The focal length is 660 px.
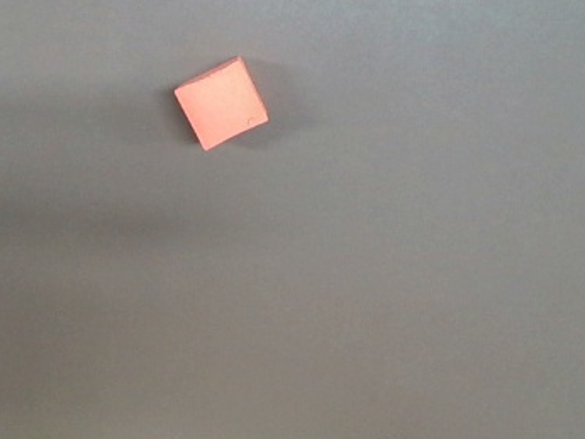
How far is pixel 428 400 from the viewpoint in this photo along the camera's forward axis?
74.6 centimetres

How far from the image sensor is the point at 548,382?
74.7 cm

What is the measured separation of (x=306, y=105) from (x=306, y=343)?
0.26 m

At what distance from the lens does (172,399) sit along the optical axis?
0.73 metres

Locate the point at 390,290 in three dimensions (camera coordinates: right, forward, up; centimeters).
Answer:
(10.1, 70.1, -7.5)

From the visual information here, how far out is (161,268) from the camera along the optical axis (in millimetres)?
678

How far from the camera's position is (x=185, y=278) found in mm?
683

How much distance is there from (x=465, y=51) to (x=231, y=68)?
222 mm

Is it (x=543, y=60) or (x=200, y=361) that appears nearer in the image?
(x=543, y=60)

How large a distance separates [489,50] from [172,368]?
46.0 centimetres

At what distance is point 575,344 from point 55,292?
1.839 feet

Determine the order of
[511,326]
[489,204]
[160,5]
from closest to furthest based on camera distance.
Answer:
1. [160,5]
2. [489,204]
3. [511,326]

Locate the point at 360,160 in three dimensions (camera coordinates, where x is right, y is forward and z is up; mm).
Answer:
(65, 656, 59)

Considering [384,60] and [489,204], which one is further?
[489,204]

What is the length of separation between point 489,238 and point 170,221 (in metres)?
0.33

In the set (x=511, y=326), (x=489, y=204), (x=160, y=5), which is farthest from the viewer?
(x=511, y=326)

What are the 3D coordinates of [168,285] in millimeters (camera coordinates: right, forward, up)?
(-131, 685, -70)

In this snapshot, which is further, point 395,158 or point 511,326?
point 511,326

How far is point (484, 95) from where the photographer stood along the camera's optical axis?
25.34 inches

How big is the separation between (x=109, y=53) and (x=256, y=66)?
14.1 cm

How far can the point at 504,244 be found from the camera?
69.3 cm

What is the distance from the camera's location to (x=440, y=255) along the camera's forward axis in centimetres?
69.2

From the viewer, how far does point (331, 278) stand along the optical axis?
2.274ft
